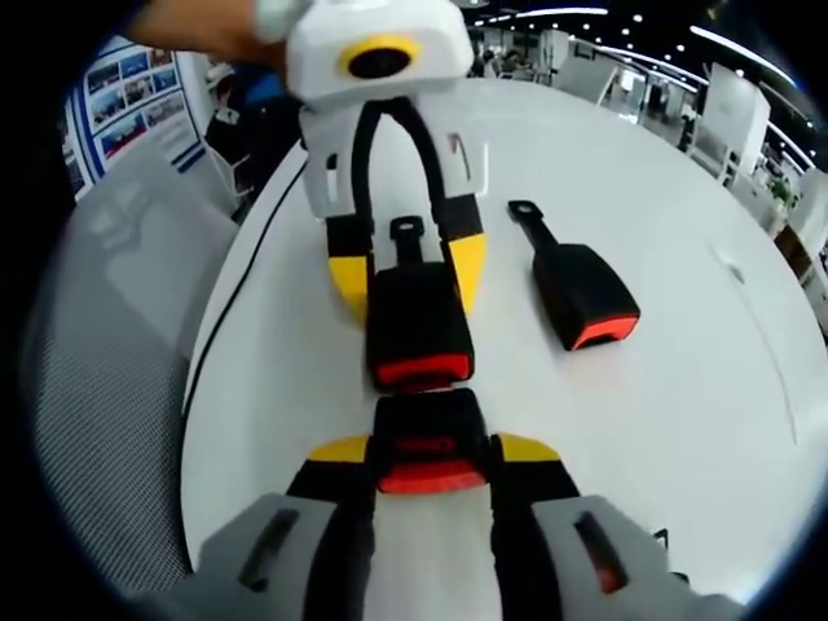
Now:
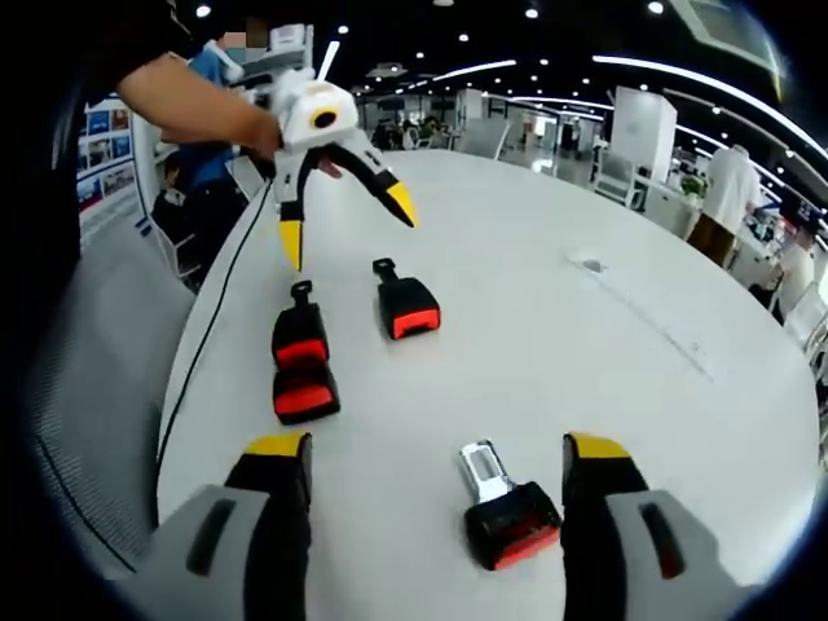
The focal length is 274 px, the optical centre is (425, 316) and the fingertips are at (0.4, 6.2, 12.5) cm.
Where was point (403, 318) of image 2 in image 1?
[595, 326]
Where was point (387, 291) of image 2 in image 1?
[551, 262]
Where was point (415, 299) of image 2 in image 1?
[603, 291]
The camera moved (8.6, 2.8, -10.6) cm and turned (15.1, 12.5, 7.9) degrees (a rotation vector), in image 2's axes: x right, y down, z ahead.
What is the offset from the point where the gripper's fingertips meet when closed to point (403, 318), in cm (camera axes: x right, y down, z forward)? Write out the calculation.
Same point in image 1: (595, 326)
Lens distortion: too large to triangulate
Depth by eye ≈ 25.0 cm
Right of the camera = (x - centre x) * depth / focal length = (403 - 425) * 25.0 / 274 = -2.0 cm
Down from the camera = (y - centre y) * depth / focal length = (318 - 316) * 25.0 / 274 = 0.2 cm
Offset = (right, down, depth) - fingertips = (-2.0, 0.2, 25.0) - (0.4, 6.2, 12.5) = (-2.4, -6.0, 12.5) cm
Would closing now pinch that exact spot? no
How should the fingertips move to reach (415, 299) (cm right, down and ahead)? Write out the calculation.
Same point in image 1: (603, 291)
Lens distortion: too large to triangulate
Depth by eye ≈ 26.3 cm
Right of the camera = (x - centre x) * depth / focal length = (415 - 425) * 26.3 / 274 = -1.0 cm
Down from the camera = (y - centre y) * depth / focal length = (299 - 316) * 26.3 / 274 = -1.6 cm
Offset = (right, down, depth) - fingertips = (-1.0, -1.6, 26.3) - (0.4, 6.2, 12.5) = (-1.4, -7.8, 13.8) cm
Would closing now pinch that exact spot? no
